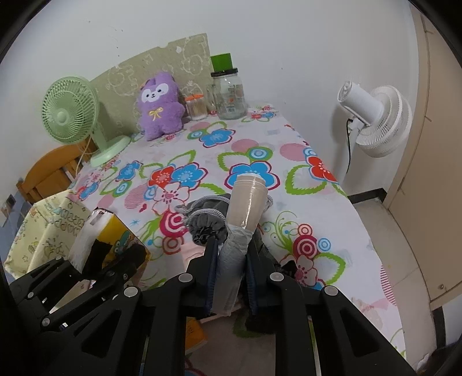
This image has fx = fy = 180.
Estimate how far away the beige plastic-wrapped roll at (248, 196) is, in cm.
10.6
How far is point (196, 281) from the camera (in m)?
0.077
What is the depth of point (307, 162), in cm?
26.8
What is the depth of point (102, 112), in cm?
49.6
